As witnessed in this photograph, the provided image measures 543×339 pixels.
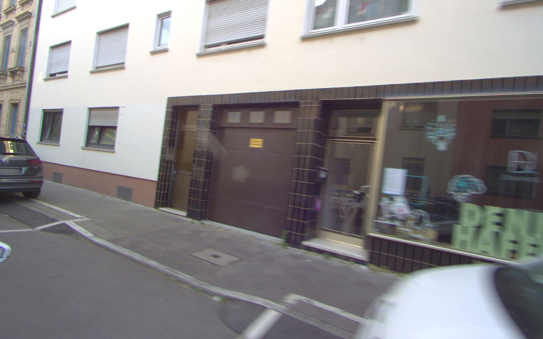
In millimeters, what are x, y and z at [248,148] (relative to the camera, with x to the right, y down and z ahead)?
(-589, -666, 6731)

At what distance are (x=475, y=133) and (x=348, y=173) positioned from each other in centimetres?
357

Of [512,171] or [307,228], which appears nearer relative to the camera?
[512,171]

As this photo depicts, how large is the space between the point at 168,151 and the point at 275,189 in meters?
3.57

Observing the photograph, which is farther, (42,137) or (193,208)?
(42,137)

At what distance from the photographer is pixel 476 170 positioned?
4.57 meters

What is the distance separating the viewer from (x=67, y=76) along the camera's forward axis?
1132 centimetres

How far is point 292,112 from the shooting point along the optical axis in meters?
6.13

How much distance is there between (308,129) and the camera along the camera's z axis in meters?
5.64

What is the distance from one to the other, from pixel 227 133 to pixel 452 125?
4839 millimetres

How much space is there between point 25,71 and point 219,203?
44.6 feet

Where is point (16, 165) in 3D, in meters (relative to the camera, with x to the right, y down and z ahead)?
(-5.99, -0.25, 6.53)

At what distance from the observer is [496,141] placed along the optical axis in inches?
171

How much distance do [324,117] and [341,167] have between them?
6.85 ft

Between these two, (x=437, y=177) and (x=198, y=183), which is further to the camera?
(x=198, y=183)

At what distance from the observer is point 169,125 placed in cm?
783

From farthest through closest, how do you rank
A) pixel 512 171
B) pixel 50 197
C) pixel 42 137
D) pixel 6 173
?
pixel 42 137, pixel 50 197, pixel 6 173, pixel 512 171

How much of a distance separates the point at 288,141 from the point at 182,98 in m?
3.42

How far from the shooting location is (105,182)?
31.0 ft

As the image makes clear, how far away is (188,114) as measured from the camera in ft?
27.7

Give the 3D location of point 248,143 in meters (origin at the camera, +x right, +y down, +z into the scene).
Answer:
(-0.58, -0.79, 6.76)

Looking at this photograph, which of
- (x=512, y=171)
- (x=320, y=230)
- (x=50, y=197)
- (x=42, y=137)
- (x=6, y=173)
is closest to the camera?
(x=512, y=171)

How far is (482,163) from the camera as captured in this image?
4.46 meters
